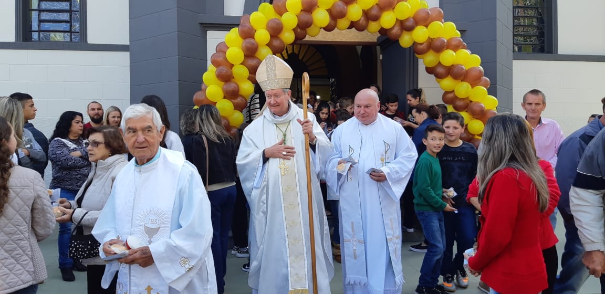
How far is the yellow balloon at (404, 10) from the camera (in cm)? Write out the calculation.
Edges: (402, 1), (402, 20)
Actual size ~ 23.2 cm
Size in the image = 20 - 1 = 19 px
Focal length ~ 520 px
Depth = focal length * actual size / size in the image = 520 * 23.2 / 19 = 634.9 cm
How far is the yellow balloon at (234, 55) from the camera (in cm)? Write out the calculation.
Edges: (225, 55), (244, 55)
Actual size ~ 21.9 cm
Size in the image = 244 - 225 = 19 px
Depth = focal length * actual size / size in the image = 520 * 21.9 / 19 = 599.4 cm
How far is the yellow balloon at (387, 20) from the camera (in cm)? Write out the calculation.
Edges: (387, 10), (387, 29)
Actual size ~ 22.8 cm
Size in the image = 29 - 10 = 19 px
Depth = focal length * actual size / size in the image = 520 * 22.8 / 19 = 624.0 cm
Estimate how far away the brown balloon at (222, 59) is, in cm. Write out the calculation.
Edges: (211, 63), (231, 63)
Actual size ~ 23.9 cm
Size in the image = 231 - 211 = 20 px
Depth = focal length * actual size / size in the image = 520 * 23.9 / 20 = 621.4 cm
